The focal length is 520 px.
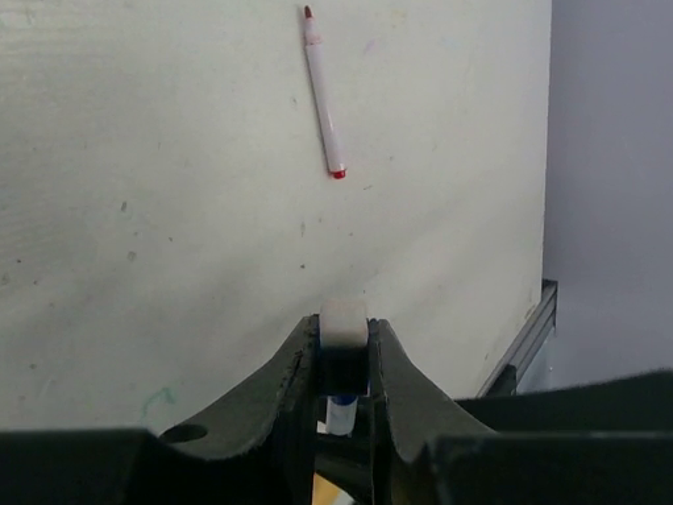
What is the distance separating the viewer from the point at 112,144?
0.605 ft

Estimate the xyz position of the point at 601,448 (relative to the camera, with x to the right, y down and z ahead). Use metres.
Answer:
(0.017, 0.013, 0.032)

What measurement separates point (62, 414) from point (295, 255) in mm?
125

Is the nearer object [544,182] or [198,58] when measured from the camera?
[198,58]

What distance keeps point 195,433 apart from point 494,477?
5.1 cm

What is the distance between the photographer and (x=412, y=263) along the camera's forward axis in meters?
0.376

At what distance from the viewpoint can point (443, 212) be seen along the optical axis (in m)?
0.406

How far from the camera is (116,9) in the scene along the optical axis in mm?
177

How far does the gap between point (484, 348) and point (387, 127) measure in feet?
0.990

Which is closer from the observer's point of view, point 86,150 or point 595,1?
point 86,150

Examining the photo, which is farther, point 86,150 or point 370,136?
point 370,136

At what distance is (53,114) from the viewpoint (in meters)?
0.167

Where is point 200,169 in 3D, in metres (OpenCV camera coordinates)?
(-0.056, -0.034, 0.216)

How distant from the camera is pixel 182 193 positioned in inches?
8.29

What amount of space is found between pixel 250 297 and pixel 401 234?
142 mm

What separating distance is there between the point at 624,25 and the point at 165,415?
2.061ft

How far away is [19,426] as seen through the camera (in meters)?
0.175

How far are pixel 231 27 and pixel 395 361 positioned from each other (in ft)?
0.557

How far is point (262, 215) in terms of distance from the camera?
24.8 cm

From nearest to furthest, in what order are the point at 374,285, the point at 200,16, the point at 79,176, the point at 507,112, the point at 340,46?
1. the point at 79,176
2. the point at 200,16
3. the point at 340,46
4. the point at 374,285
5. the point at 507,112

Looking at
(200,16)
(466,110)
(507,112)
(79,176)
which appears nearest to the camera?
(79,176)

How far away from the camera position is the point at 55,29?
0.164 metres

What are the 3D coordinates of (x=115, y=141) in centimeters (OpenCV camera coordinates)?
(-7.7, -3.9, 18.4)
